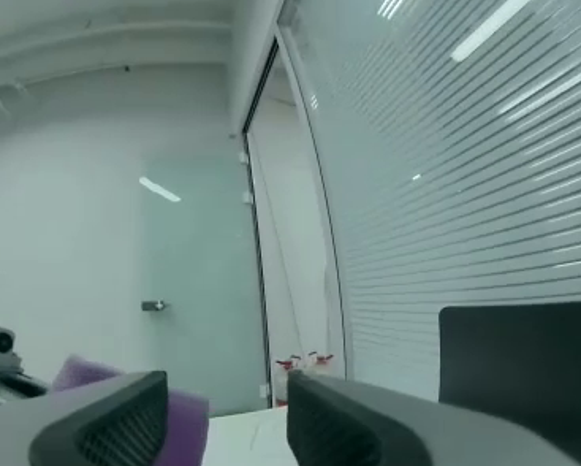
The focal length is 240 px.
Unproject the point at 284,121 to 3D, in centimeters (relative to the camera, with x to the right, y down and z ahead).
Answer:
(-3.0, -123.1, 259.9)

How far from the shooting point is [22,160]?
1299 mm

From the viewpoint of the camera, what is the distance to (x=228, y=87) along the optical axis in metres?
2.132

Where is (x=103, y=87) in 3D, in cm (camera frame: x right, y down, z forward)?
(-175.6, -155.3, 176.4)

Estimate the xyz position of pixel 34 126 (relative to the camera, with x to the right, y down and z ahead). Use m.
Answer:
(-2.382, -1.171, 1.404)

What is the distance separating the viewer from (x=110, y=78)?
1816mm

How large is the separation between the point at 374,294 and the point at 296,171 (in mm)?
1927

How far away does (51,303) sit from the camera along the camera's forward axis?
46.31 inches

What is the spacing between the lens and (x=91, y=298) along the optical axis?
132.1 centimetres

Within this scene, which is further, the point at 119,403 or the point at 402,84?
the point at 402,84

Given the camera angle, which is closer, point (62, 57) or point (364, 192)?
point (364, 192)

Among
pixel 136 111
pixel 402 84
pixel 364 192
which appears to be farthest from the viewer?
pixel 136 111

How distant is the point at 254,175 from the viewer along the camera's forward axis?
77.53 inches

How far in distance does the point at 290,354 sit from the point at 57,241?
2156 mm

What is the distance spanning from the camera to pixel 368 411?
6.8cm

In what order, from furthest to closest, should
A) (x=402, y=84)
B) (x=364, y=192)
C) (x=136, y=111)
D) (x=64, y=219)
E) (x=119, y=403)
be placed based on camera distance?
(x=136, y=111), (x=64, y=219), (x=364, y=192), (x=402, y=84), (x=119, y=403)

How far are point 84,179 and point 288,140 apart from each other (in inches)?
79.62

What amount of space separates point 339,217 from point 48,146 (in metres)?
2.504

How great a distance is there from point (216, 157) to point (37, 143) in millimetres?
1771

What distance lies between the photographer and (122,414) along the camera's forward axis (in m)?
0.055

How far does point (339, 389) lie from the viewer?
0.284 ft

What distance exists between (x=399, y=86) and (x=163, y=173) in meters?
1.744

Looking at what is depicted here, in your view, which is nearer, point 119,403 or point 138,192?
point 119,403
